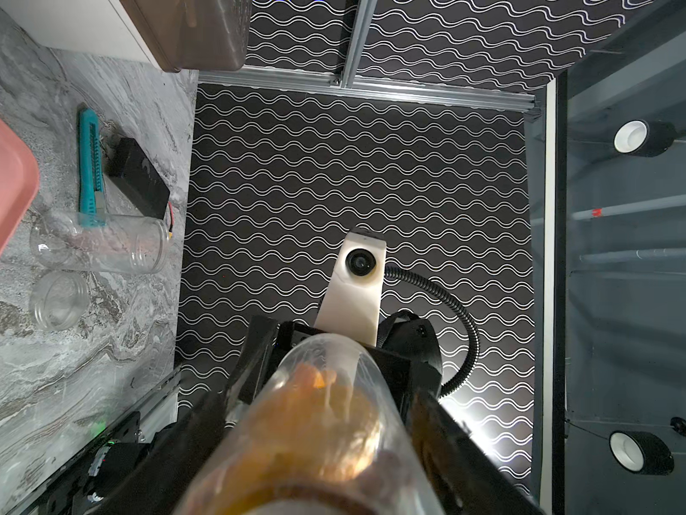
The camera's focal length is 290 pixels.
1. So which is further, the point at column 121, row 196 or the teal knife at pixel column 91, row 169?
point at column 121, row 196
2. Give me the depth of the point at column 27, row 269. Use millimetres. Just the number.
277
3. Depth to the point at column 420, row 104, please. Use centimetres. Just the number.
84.0
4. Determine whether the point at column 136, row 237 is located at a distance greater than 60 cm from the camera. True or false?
false
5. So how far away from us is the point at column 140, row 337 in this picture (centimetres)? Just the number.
51.8
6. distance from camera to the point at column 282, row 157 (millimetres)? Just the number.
768
